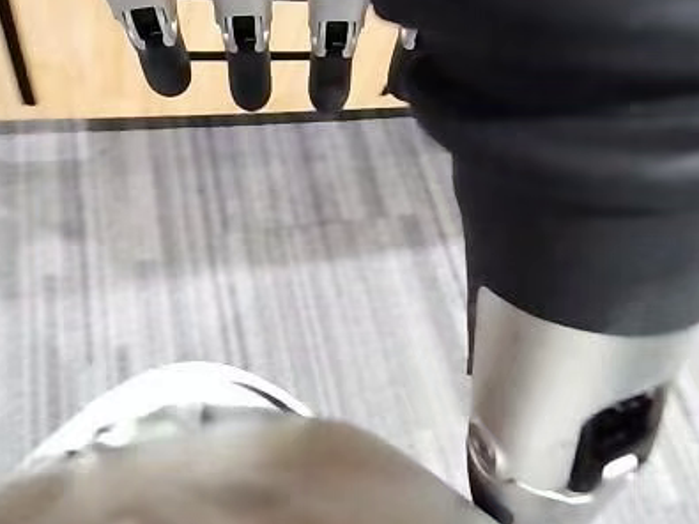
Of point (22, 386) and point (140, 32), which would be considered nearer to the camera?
point (140, 32)

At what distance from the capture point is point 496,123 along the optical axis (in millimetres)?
65

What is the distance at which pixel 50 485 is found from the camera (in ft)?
0.513

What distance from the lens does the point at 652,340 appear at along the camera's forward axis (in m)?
0.079

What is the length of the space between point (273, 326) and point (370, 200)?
0.814 ft

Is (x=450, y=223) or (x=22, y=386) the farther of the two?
(x=450, y=223)

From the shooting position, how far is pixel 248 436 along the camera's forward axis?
0.180 meters

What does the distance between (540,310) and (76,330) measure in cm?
64.2

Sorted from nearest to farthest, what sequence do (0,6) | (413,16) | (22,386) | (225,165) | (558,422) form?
(413,16) < (558,422) < (0,6) < (22,386) < (225,165)

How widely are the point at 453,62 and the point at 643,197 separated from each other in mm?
26

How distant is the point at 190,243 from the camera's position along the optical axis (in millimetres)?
697

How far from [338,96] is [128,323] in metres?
0.540

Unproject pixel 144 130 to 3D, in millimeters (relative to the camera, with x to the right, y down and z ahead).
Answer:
(-294, -189, 735)

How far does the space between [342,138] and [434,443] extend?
0.458m

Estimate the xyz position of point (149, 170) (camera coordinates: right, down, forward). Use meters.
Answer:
(-0.277, -0.126, 0.715)

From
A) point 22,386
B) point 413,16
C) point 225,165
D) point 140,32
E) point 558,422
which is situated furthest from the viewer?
point 225,165

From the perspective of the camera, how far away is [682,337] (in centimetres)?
8.1

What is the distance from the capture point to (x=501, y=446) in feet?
0.331

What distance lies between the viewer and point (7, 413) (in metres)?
0.551

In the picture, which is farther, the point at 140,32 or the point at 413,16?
the point at 140,32

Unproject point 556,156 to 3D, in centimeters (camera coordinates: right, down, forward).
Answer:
(2.3, -1.2, 6.3)

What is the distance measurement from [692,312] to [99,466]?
0.534ft

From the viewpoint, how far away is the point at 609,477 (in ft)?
0.325
